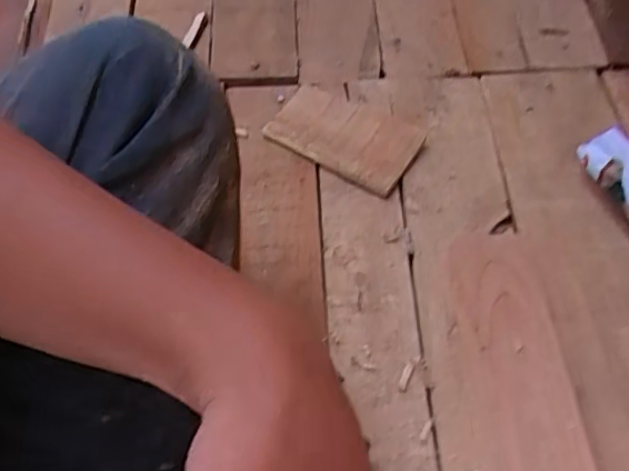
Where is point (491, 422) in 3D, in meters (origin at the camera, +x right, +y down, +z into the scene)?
(0.122, 0.129, 0.463)

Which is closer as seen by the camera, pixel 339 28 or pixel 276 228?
pixel 276 228

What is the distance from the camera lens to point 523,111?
0.63 meters

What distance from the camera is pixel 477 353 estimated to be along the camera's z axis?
1.583 feet

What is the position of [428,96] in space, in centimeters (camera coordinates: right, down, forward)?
(10.8, -13.2, 63.6)

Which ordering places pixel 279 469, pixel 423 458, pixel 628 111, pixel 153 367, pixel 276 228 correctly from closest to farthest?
pixel 279 469
pixel 153 367
pixel 423 458
pixel 276 228
pixel 628 111

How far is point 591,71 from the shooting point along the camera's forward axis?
66.5cm

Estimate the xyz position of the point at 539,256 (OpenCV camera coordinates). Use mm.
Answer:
(180, 16, 535)

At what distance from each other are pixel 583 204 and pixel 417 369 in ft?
0.71

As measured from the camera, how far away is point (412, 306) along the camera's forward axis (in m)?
0.52

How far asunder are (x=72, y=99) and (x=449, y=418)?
0.33 meters

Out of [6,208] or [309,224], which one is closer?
[6,208]

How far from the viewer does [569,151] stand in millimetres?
603

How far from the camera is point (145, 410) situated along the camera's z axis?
0.980 feet

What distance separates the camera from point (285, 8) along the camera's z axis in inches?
27.64

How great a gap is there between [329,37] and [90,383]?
48.7 centimetres

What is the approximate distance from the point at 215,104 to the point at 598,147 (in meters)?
0.35

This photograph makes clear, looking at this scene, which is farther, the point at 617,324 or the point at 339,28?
the point at 339,28

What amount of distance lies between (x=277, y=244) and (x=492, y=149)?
217 mm

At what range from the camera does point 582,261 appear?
542mm

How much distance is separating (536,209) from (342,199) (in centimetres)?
16.5

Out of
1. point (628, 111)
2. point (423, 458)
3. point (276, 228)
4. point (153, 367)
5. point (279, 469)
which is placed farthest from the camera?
point (628, 111)

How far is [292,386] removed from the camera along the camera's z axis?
193mm
